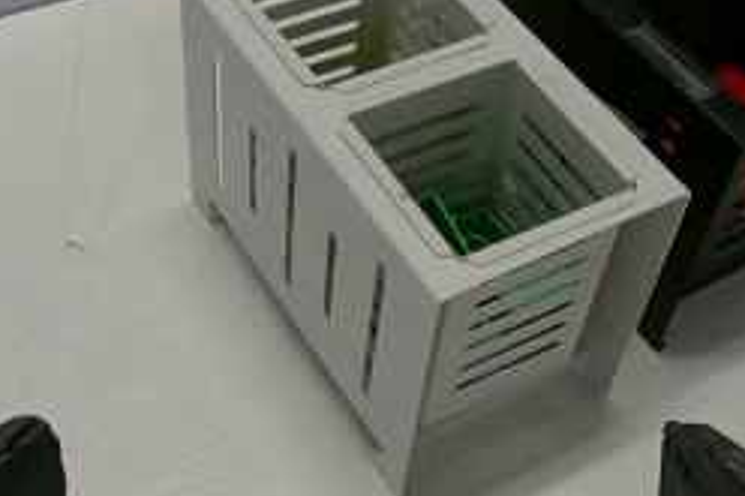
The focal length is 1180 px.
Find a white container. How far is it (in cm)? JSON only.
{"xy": [364, 85], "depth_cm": 43.1}
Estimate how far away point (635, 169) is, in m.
0.418
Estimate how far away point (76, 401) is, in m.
0.492
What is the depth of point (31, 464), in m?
0.137
